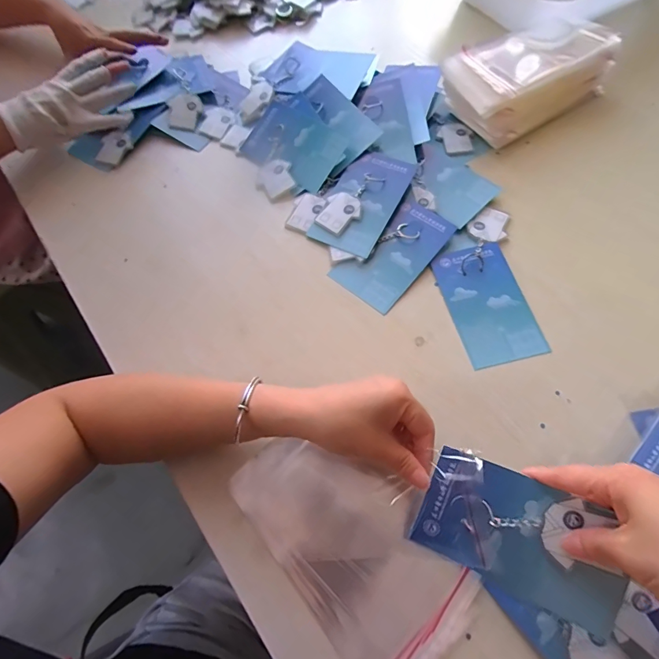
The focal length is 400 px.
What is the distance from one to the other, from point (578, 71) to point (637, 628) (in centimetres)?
58.9

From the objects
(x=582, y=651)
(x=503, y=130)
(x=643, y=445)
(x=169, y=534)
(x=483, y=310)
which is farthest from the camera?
(x=169, y=534)

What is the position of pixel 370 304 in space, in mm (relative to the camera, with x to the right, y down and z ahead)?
(43, -26, 426)

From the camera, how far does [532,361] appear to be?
39.2 cm

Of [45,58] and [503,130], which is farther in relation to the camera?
[45,58]

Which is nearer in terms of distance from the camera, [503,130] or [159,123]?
[503,130]

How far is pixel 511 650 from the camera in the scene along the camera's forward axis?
0.294 m

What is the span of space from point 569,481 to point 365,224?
320 millimetres

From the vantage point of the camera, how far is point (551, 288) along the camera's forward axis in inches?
16.84

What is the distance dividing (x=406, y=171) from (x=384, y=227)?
7.8 cm

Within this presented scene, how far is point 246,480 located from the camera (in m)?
0.350

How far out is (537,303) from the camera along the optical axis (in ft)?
1.379

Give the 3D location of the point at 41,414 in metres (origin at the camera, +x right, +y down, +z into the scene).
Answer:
(-0.212, 0.063, 0.296)

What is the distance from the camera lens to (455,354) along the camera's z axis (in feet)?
1.310

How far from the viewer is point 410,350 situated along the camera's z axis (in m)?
0.402

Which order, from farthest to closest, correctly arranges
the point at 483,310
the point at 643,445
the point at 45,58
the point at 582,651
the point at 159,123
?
the point at 45,58 > the point at 159,123 > the point at 483,310 > the point at 643,445 > the point at 582,651

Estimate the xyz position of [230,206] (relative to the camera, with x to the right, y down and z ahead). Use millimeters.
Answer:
(-124, -153, 501)

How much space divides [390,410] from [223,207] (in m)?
0.343

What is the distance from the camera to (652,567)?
0.206 metres

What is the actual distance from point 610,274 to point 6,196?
0.826 m

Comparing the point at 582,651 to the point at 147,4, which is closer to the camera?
the point at 582,651

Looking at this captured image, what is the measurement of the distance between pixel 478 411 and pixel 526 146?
37.4 centimetres

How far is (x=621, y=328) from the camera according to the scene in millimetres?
397
